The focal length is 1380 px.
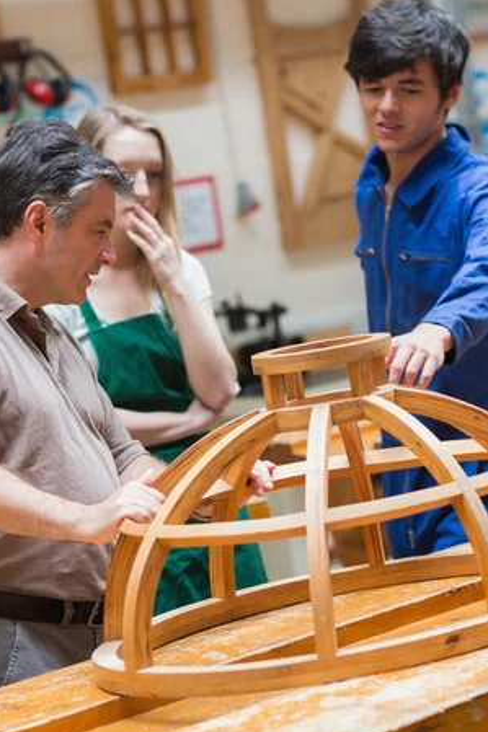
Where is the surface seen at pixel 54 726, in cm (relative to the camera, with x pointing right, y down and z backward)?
(-26, 49, -188)

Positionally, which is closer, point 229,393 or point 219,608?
point 219,608

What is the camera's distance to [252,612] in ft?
7.62

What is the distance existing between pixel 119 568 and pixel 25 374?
0.38 m

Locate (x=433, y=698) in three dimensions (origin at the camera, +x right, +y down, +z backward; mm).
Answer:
(233, 410, -1696)

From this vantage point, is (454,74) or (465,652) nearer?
(465,652)

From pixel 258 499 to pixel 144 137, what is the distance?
3.04ft

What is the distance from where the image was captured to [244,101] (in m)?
7.52

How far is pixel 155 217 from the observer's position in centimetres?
336

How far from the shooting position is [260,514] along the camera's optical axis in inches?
136

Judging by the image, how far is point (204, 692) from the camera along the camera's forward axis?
1.87 meters

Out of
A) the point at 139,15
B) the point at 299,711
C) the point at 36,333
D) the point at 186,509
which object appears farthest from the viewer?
the point at 139,15

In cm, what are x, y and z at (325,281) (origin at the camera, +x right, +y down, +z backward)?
(46, -48, -781)

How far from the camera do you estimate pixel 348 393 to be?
2.15 metres

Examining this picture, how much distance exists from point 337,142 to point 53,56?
178cm

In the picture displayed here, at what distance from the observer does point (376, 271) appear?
320 cm

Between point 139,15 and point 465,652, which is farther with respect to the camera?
point 139,15

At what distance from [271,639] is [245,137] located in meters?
5.65

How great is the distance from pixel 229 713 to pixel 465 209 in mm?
1522

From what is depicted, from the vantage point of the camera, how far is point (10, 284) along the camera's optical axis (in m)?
2.35

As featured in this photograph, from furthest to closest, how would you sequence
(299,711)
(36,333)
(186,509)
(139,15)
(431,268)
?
(139,15), (431,268), (36,333), (186,509), (299,711)

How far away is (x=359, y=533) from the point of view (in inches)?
193

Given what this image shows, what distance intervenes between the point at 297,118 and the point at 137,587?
6065 millimetres
